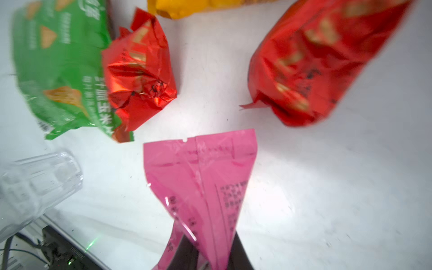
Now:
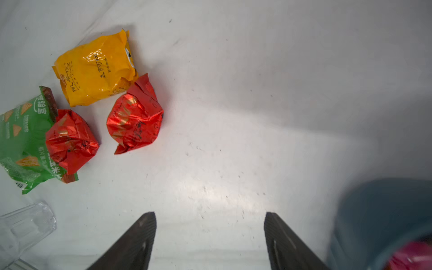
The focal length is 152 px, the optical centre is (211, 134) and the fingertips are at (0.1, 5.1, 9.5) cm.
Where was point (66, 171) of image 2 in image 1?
[122, 125]
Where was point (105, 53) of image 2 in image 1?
out of view
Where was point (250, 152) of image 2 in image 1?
out of view
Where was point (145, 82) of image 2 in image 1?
out of view
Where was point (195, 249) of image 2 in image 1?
out of view
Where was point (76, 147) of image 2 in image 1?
[144, 90]
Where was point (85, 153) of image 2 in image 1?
[152, 104]
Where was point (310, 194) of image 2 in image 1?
out of view
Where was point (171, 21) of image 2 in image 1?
out of view
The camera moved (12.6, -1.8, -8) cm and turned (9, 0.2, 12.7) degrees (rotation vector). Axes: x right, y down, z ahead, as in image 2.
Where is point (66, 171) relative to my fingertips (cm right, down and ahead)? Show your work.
Match in image 1: (122, 125)
Lens distortion: small
Without the rotation = (122, 125) rotated by (-9, -0.2, -12.7) degrees = (123, 169)
Parallax in x = 123 − 66 = 57 px
Pixels from centre = 123 − 211 = -88 px
Depth = (focal length × move right − pixels from centre × move ahead) / parallax = (152 × 12.6 − (-88) × (-8)) / 57 = (1915.2 − 704) / 57 = 1211.2 / 57 = 21.2 cm
Right of the camera ≈ -20.3 cm
Down from the camera ≈ 4.8 cm
From the fingertips = (right, down, depth) − fingertips = (-20.3, 4.8, 21.2) − (0.1, 5.1, 9.5) = (-20.4, -0.3, 11.7) cm
Between the fingers? no
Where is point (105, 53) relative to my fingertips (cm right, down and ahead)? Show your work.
Match in image 1: out of view, so can't triangulate
Estimated depth ≈ 16.6 cm
Right of the camera ≈ -11.7 cm
Down from the camera ≈ -8.3 cm
From the fingertips = (right, down, depth) − fingertips = (-11.7, -8.3, 16.6) − (0.1, 5.1, 9.5) = (-11.8, -13.4, 7.1) cm
Between the fingers? no
